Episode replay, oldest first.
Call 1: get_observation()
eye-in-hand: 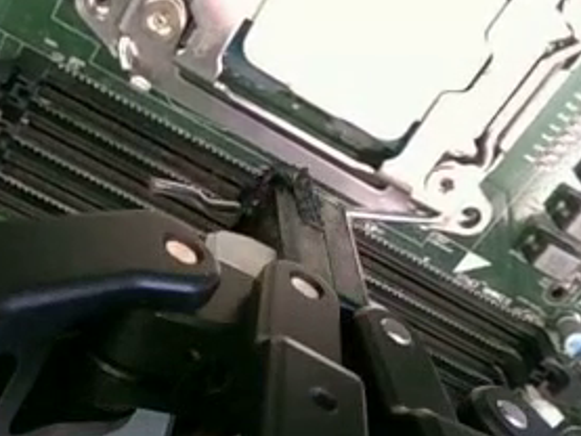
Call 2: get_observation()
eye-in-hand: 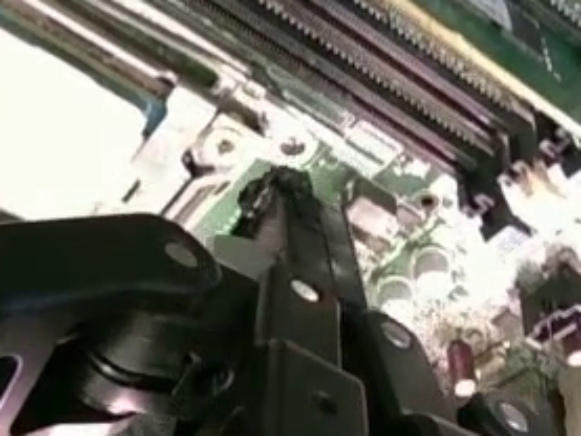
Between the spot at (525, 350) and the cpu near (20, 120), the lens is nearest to the cpu near (20, 120).
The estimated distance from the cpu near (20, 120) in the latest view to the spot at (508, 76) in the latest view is 95 millimeters.
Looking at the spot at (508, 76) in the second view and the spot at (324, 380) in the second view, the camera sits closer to the spot at (324, 380) in the second view.
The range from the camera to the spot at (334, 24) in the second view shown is 151 millimeters.
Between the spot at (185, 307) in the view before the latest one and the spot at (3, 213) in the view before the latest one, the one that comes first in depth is the spot at (185, 307) in the view before the latest one.
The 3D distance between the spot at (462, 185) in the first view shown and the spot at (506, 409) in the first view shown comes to 74 millimeters.
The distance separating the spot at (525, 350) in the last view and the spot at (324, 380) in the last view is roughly 131 millimeters.
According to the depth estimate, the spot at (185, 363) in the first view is 110 millimeters from the camera.
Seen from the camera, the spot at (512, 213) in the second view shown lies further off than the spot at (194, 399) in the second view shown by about 52 millimeters.
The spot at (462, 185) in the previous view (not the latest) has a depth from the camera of 187 millimeters.
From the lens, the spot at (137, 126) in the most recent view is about 166 millimeters away.
